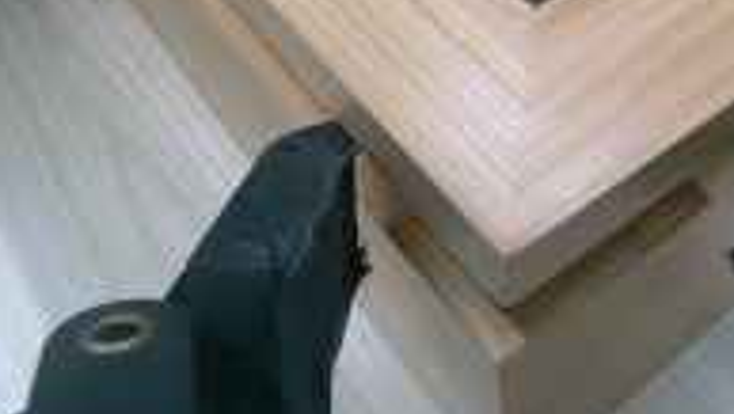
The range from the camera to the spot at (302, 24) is 9 cm.
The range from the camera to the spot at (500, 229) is 8 cm.
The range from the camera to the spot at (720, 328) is 17 cm.
